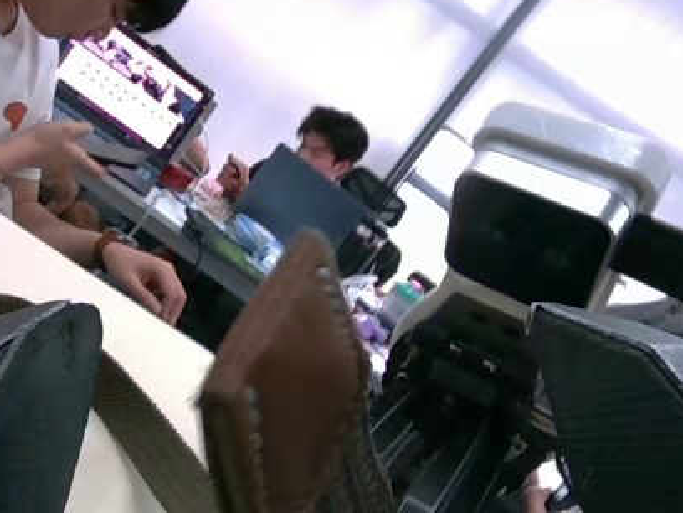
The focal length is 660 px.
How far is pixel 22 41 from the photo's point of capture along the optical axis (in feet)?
2.815

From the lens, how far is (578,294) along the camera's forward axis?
17.0cm

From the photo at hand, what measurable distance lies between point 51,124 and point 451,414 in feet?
2.875

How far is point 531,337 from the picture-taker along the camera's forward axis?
3.95 inches

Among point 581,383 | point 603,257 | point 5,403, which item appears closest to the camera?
point 5,403

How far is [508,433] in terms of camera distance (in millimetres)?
182

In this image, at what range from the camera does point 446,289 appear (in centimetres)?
18.8

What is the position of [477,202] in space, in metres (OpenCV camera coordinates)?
(0.033, -0.013, 0.169)

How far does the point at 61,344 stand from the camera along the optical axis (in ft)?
0.264

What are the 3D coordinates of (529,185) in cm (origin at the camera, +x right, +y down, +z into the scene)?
(4.4, -1.7, 16.3)

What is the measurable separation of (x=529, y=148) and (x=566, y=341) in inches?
3.50

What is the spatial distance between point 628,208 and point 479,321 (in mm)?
47

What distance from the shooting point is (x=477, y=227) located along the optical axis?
0.570 feet

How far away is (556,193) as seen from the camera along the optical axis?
6.35 inches

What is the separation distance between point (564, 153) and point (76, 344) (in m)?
0.125

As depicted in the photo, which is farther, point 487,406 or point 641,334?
point 487,406

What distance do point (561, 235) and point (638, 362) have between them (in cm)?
9.0

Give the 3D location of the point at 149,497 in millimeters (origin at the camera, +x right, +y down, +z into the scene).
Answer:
(-106, 133, 347)

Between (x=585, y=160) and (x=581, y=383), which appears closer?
(x=581, y=383)

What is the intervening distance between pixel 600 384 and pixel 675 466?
0.015m

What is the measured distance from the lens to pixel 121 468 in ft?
1.144

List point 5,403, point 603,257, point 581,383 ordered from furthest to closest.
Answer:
point 603,257, point 581,383, point 5,403
